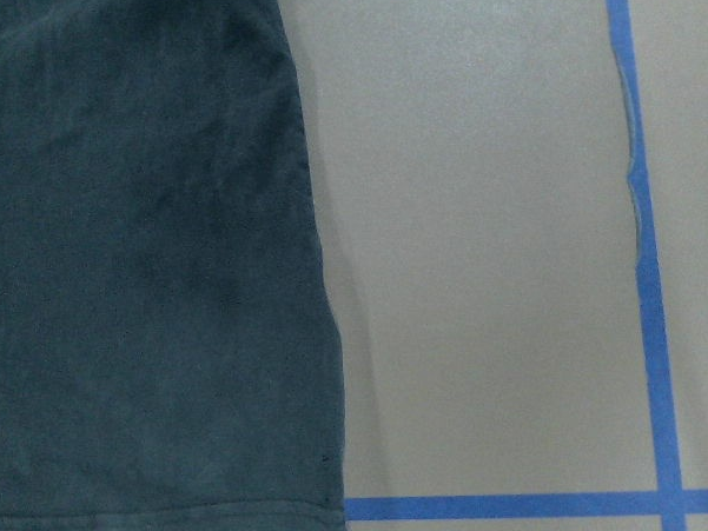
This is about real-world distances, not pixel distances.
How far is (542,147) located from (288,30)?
13.7 centimetres

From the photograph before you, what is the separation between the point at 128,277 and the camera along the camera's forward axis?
0.267 m

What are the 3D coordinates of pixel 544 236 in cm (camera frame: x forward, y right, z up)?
(24.6, 8.6, 1.3)

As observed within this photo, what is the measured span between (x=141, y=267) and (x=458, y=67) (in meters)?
0.181

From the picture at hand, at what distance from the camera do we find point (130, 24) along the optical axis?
0.913ft

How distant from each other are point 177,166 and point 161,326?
79mm

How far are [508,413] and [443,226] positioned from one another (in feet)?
0.290

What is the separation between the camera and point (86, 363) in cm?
26.5

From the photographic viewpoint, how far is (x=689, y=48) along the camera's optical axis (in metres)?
0.246

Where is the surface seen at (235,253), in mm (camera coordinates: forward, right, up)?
(260, -57, 6)

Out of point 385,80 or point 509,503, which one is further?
point 385,80

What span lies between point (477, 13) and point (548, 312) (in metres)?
0.145

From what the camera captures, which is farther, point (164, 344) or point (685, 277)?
point (164, 344)

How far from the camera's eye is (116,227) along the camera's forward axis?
271mm

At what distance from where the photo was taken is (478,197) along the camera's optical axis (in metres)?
0.252

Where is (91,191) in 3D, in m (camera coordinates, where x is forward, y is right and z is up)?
(0.274, -0.132, 0.037)

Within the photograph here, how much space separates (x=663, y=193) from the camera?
0.241m

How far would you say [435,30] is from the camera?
26.2cm

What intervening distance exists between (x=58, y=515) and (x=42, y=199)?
0.155m

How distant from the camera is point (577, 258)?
243 mm
